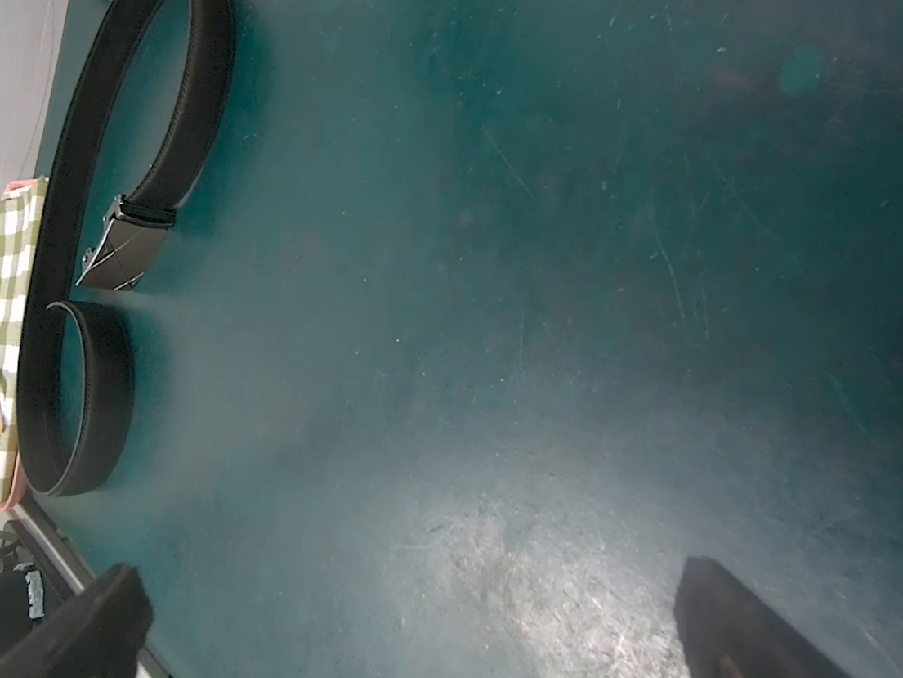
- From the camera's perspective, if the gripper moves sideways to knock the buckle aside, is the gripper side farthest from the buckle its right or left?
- Right
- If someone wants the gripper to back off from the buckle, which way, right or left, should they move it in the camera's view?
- Right
